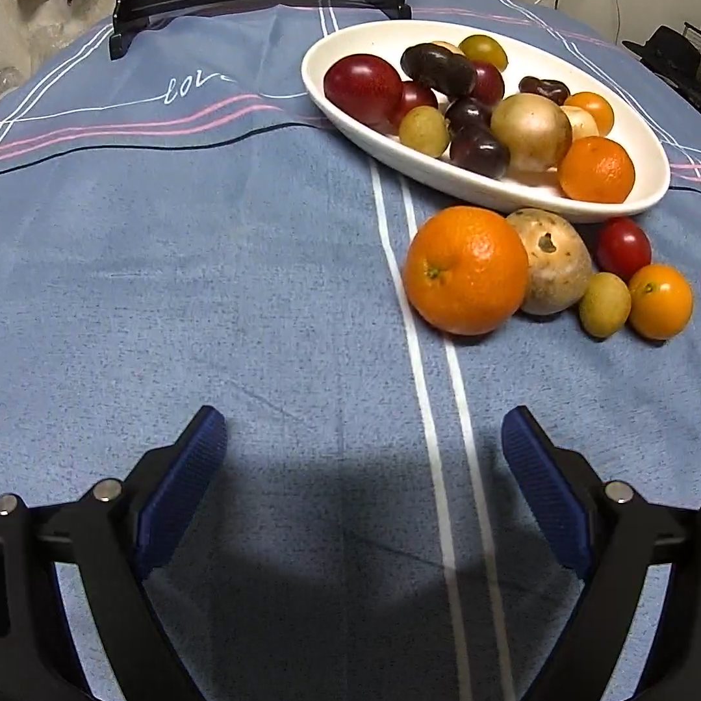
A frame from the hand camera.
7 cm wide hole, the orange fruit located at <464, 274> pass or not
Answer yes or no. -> Yes
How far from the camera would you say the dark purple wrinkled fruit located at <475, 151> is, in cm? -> Looking through the camera, the dark purple wrinkled fruit located at <475, 151> is about 18.2 cm away.
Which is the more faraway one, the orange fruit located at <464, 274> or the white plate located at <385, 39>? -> Of the orange fruit located at <464, 274> and the white plate located at <385, 39>, the more remote from the camera is the white plate.
